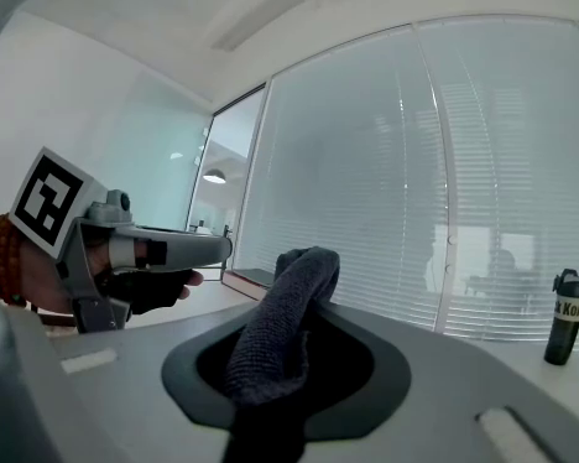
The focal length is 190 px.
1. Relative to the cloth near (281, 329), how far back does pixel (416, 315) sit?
0.477 m
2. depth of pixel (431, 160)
0.573 m
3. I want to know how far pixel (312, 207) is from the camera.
0.889 m
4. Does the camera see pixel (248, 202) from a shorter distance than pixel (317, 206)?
no
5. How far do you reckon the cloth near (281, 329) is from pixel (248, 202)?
1.178 m
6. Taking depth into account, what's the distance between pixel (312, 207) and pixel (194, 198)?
1.600 m
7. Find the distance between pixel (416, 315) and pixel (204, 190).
2.262 m
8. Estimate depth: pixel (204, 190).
2.097 m
